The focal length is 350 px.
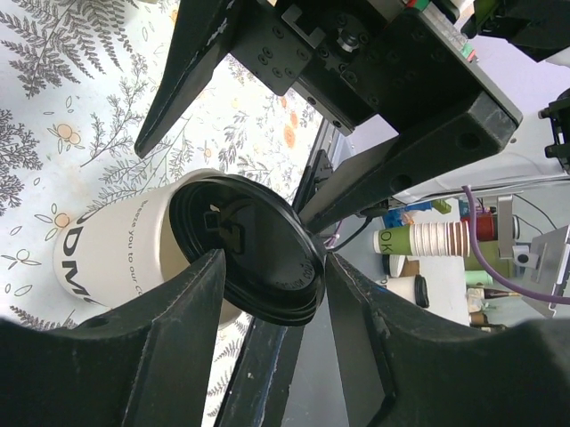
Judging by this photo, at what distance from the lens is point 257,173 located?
0.449 meters

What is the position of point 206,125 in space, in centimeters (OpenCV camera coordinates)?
(-7.6, -9.6, 36.8)

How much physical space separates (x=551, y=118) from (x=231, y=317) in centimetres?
40.3

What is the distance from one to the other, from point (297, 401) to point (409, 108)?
0.449 meters

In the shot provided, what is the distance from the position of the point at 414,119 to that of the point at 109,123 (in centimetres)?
22.2

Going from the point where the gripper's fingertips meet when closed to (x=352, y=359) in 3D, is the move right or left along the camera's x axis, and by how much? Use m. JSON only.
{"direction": "right", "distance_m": 0.022}

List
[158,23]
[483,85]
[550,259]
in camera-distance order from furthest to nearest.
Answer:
[550,259] > [158,23] > [483,85]

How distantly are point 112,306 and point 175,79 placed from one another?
0.125 m

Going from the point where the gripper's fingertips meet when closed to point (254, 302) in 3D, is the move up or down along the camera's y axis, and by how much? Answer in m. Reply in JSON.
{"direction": "down", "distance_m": 0.025}

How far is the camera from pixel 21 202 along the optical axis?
0.682 ft

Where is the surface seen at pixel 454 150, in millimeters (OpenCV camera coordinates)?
(68, -25, 134)

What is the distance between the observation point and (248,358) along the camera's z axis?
0.393 meters

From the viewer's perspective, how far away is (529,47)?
19.9cm

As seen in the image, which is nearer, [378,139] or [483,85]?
[483,85]

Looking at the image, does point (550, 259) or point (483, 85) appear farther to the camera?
point (550, 259)

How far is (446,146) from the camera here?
0.134 meters

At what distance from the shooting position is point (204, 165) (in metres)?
0.360

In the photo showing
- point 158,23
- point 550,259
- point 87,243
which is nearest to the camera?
point 87,243

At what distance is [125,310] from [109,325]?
0.47 inches

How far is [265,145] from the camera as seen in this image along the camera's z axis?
1.562ft

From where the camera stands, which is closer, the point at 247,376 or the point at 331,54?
the point at 331,54

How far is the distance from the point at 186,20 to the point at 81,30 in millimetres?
167

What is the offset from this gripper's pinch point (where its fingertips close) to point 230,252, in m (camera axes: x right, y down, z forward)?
(-0.023, 0.000, 0.028)

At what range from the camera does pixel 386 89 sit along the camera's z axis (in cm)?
15.0

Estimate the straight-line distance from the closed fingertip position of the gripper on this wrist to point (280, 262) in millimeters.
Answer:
18

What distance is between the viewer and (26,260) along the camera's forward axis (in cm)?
20.7

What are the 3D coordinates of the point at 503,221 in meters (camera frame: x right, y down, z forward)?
(0.556, 0.013, 0.853)
